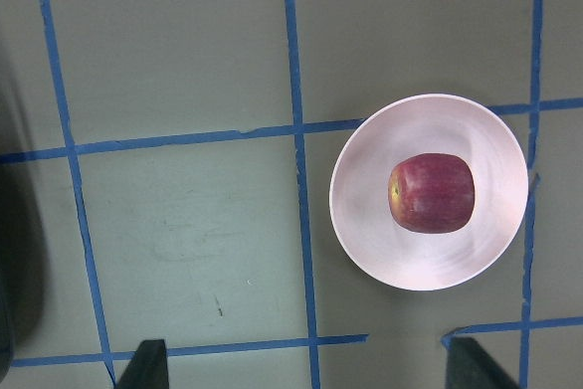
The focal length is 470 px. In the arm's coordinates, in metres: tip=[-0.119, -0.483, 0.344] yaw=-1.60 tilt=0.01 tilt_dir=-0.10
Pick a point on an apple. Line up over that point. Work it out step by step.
Apple: at (431, 186)
Where the gripper would land: (290, 210)
Error right in the picture ≈ 0.122 m
Error up in the picture ≈ 0.031 m
Picture right, in the arm's axes = (cos(yaw), sin(yaw)) = (cos(-1.60), sin(-1.60)) = (-0.029, -1.000)
Picture up, in the arm's axes = (-sin(yaw), cos(yaw)) = (1.000, -0.029)
Move = error right × picture right + error up × picture up = 0.122 × (-0.029, -1.000) + 0.031 × (1.000, -0.029) = (0.027, -0.123) m
Target = tip + move = (-0.119, -0.483) + (0.027, -0.123) = (-0.092, -0.606) m
Distance to move = √(0.027² + (-0.123)²) = 0.126 m
Lined up already (within 0.02 m)? 0.126 ≥ 0.02, so no
